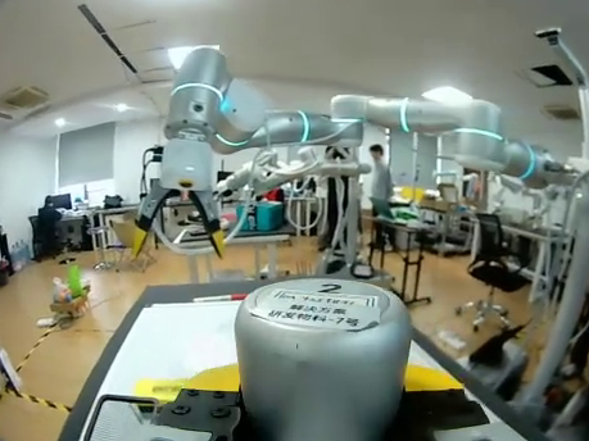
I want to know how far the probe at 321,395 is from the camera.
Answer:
Its depth is about 57 millimeters.
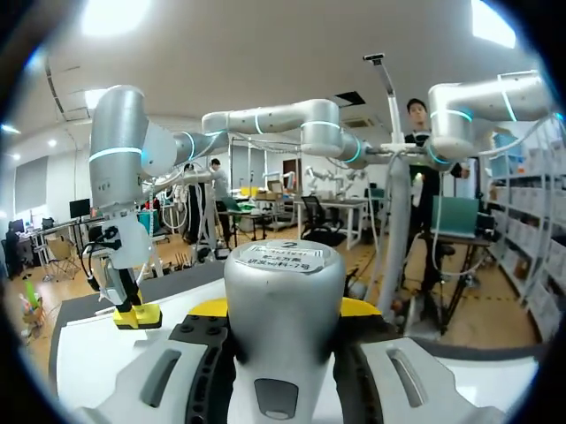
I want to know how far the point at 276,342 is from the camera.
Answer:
Its depth is about 62 millimeters.
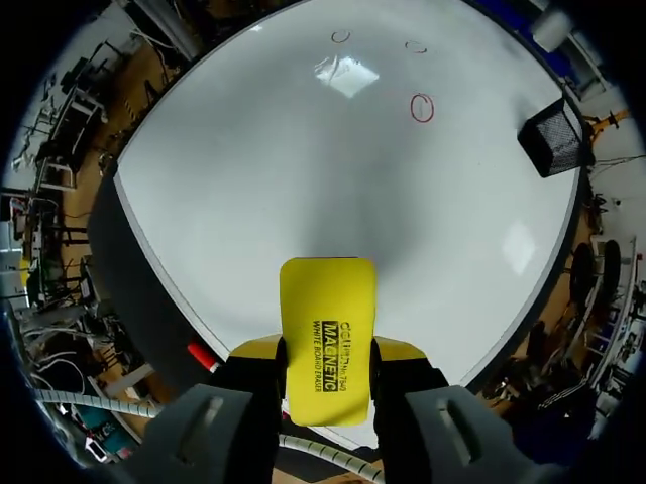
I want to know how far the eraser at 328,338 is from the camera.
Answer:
Its depth is about 100 millimeters.
